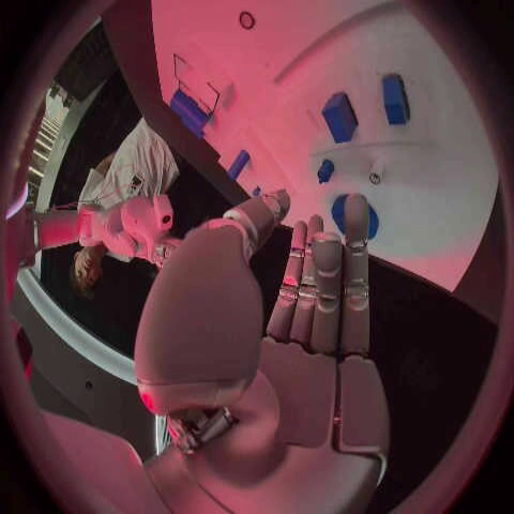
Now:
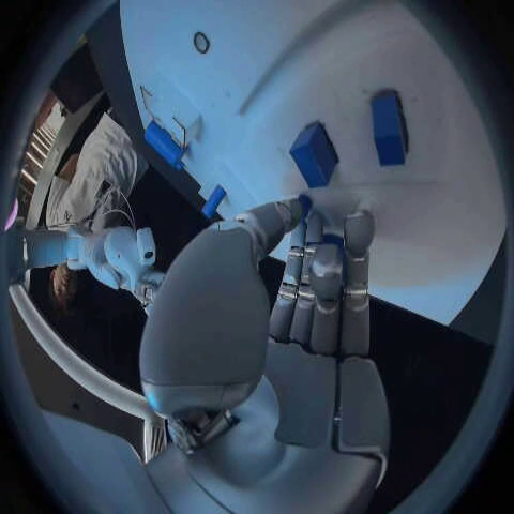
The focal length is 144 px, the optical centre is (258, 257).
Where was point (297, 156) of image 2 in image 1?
[326, 117]
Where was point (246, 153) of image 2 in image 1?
[276, 118]
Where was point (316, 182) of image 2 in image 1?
[341, 138]
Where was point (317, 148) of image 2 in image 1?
[343, 111]
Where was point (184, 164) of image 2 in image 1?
[205, 133]
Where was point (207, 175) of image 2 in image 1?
[230, 142]
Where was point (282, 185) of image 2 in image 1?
[307, 147]
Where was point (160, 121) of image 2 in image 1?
[187, 89]
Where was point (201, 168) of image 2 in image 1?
[225, 136]
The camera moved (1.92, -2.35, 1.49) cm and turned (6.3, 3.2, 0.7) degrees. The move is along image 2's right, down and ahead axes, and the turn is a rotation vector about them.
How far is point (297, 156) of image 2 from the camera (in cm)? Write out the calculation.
In image 1: (326, 117)
Lens distortion: too large to triangulate
Estimated depth: about 5.9 cm
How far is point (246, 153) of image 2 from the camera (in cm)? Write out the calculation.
In image 1: (276, 118)
Lens distortion: too large to triangulate
Estimated depth: about 11.1 cm
